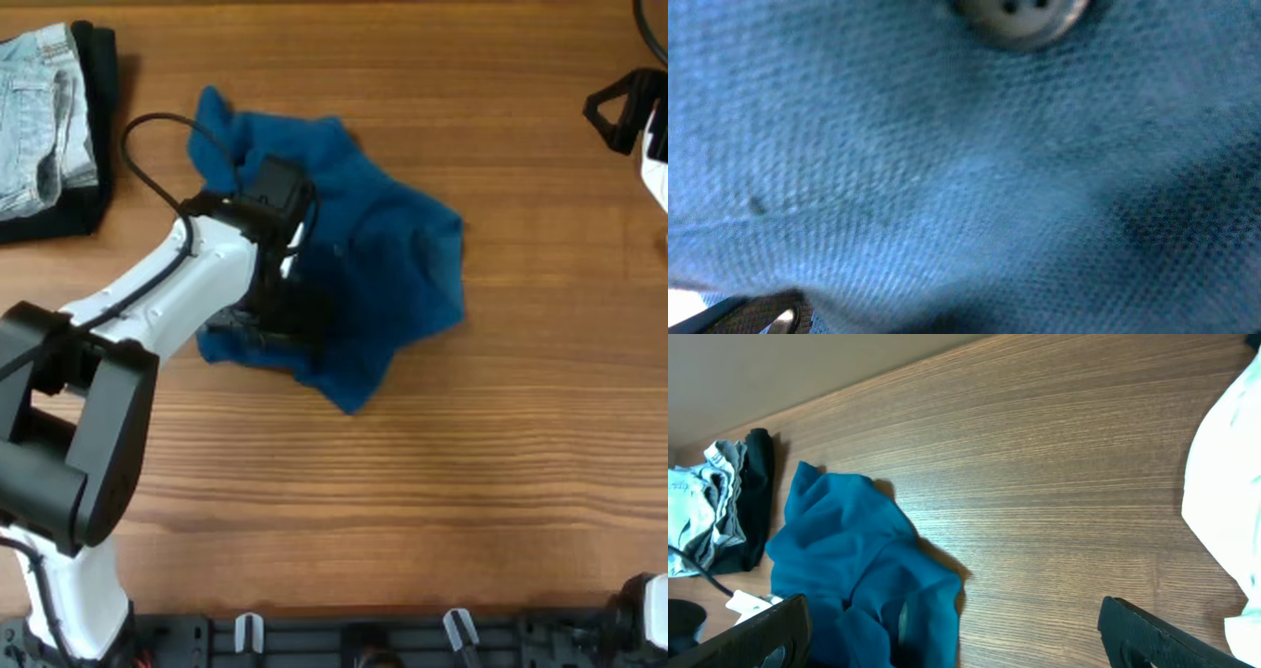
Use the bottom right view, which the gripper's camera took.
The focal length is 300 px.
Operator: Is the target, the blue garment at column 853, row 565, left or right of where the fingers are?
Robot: left
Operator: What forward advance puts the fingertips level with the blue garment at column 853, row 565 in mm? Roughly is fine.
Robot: 255 millimetres
